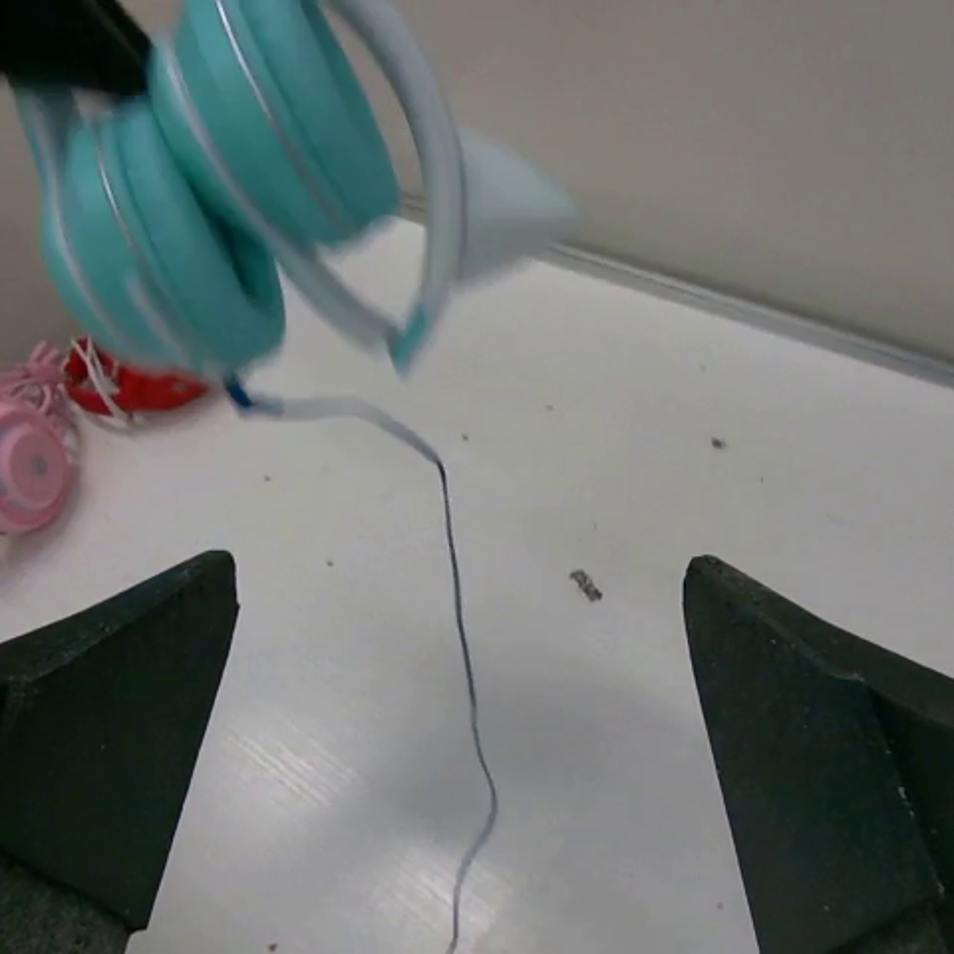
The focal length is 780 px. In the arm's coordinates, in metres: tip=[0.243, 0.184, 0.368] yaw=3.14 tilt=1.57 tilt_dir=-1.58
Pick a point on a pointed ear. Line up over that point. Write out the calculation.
Pointed ear: at (519, 209)
Spot straight below the gripper: (551, 929)
Offset right in the picture ≈ 0.015 m (measured parallel to the ground, though from here the point appears left of the landing spot)
Offset up in the picture ≈ 0.144 m
Picture right, in the arm's axes = (cos(yaw), sin(yaw)) = (cos(3.14), sin(3.14)) = (-1.000, 0.002)
Picture up, in the arm's axes = (-sin(yaw), cos(yaw)) = (-0.002, -1.000)
Move = offset right × picture right + offset up × picture up = 0.015 × (-1.000, 0.002) + 0.144 × (-0.002, -1.000) = (-0.015, -0.144) m
New position = tip + move = (0.243, 0.184) + (-0.015, -0.144) = (0.228, 0.040) m
Length of the move = √((-0.015)² + (-0.144)²) = 0.145 m
Lined up to begin with (within 0.02 m)? 0.145 ≥ 0.02, so no
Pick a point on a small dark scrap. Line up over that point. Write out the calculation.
Small dark scrap: at (581, 577)
Spot straight below the gripper: (551, 929)
Offset right in the picture ≈ 0.033 m
Offset up in the picture ≈ 0.220 m
Picture right, in the arm's axes = (cos(yaw), sin(yaw)) = (cos(3.14), sin(3.14)) = (-1.000, 0.002)
Picture up, in the arm's axes = (-sin(yaw), cos(yaw)) = (-0.002, -1.000)
Move = offset right × picture right + offset up × picture up = 0.033 × (-1.000, 0.002) + 0.220 × (-0.002, -1.000) = (-0.033, -0.220) m
New position = tip + move = (0.243, 0.184) + (-0.033, -0.220) = (0.210, -0.036) m
Length of the move = √((-0.033)² + (-0.220)²) = 0.222 m
Lined up to begin with (within 0.02 m)? 0.222 ≥ 0.02, so no
